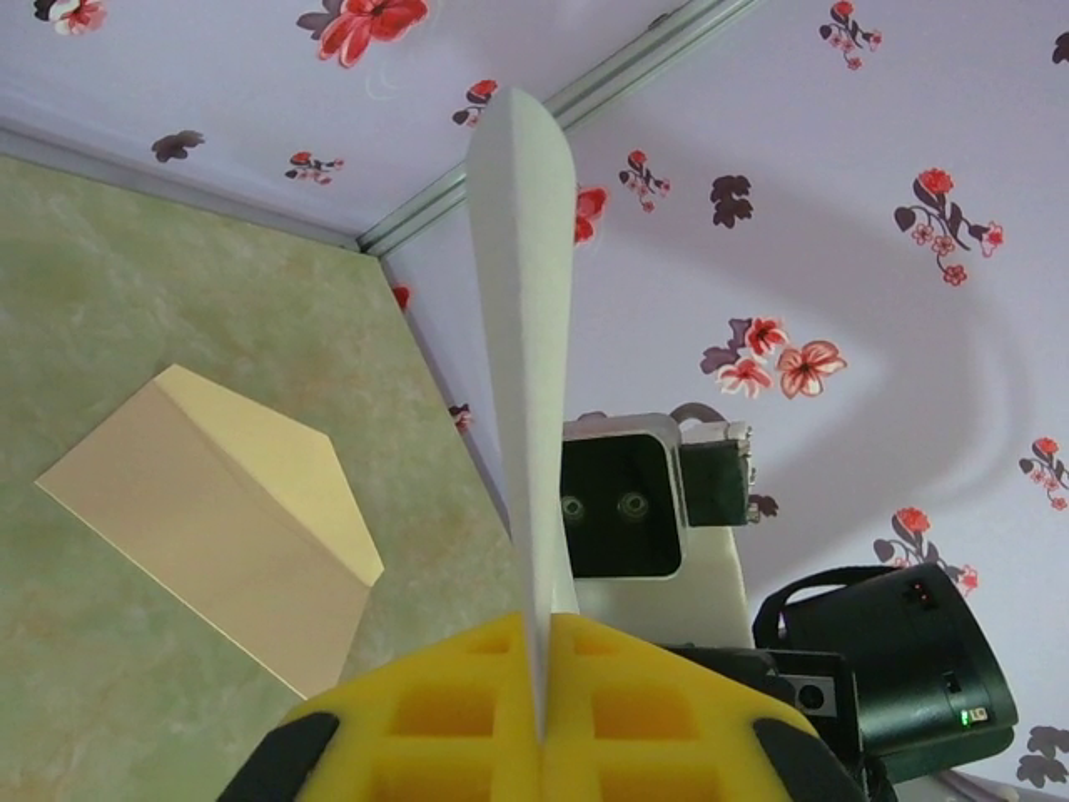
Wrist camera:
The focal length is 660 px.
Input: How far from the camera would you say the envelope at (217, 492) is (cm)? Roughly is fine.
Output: 43 centimeters.
